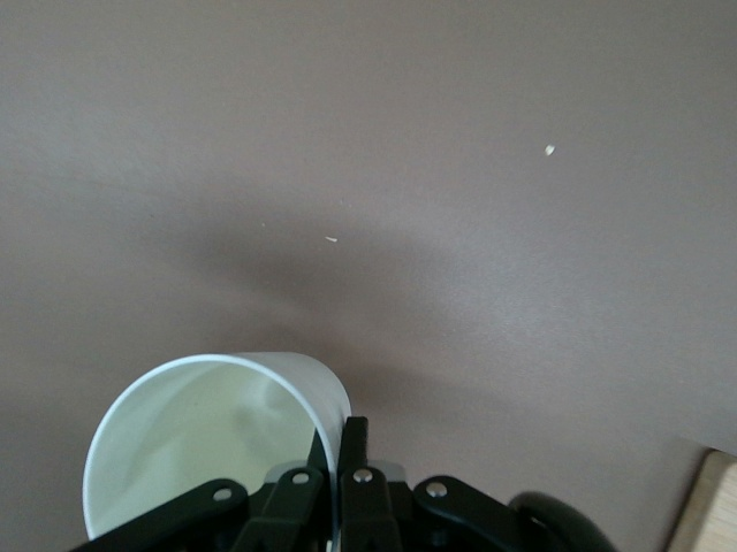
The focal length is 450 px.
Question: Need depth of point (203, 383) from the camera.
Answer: 19.0 cm

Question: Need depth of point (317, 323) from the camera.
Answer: 24.4 cm

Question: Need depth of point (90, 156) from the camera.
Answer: 25.1 cm

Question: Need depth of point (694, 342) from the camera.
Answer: 23.3 cm

